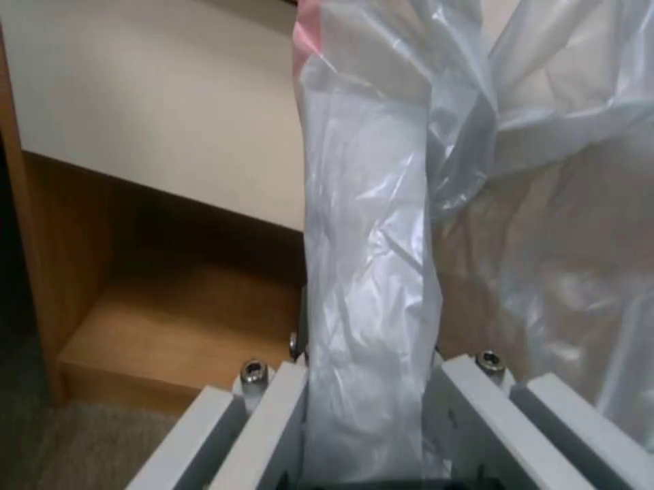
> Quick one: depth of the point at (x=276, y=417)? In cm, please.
8.2 cm
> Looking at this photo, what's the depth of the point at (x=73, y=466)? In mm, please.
398 mm
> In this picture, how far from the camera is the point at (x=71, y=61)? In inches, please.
10.5 in
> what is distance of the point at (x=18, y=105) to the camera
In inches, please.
11.0 in
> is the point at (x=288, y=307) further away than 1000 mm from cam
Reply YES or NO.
NO
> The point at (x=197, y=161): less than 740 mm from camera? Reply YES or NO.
YES
